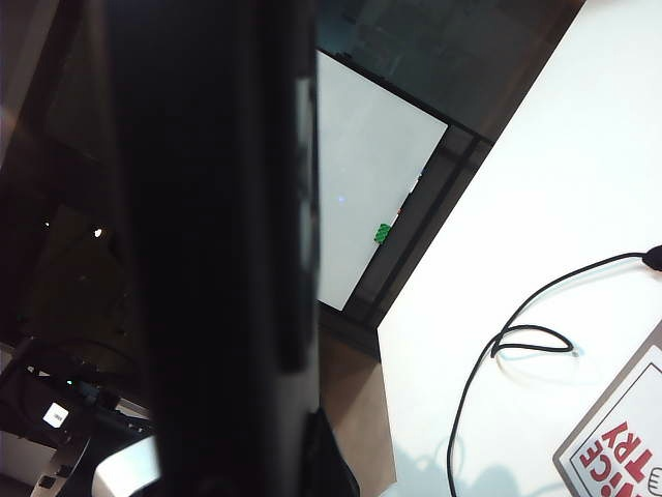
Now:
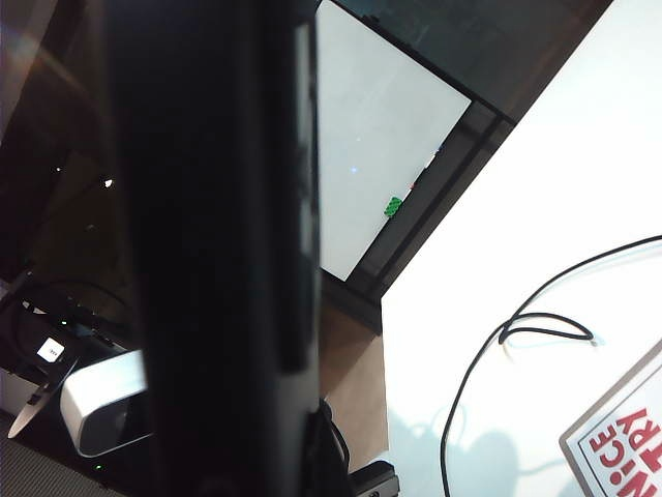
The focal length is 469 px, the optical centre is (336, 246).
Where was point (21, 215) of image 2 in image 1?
[12, 274]
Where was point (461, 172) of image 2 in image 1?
[446, 193]
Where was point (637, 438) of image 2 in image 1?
[621, 451]
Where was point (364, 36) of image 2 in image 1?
[339, 72]
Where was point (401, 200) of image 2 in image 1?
[390, 226]
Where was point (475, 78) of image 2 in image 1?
[450, 102]
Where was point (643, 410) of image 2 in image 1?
[624, 424]
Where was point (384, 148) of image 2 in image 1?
[368, 177]
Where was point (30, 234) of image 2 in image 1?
[22, 291]
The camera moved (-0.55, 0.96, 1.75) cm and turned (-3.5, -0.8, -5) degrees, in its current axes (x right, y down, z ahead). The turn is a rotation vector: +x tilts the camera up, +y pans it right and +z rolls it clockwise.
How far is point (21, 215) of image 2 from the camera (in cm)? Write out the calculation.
In image 1: (12, 274)
Lens distortion: small
Without the rotation = (12, 274) rotated by (3.5, 0.8, 5) degrees = (22, 217)
Shift in y = 217 - 215 = 2 px, too small to triangulate
Depth by eye ~ 288.1 cm
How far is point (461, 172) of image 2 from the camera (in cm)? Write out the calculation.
In image 1: (446, 193)
Lens distortion: small
Without the rotation = (446, 193) rotated by (3.5, 0.8, 5) degrees = (459, 174)
Shift in x = 459 - 461 = -2 px, too small to triangulate
Depth by eye ~ 245.2 cm
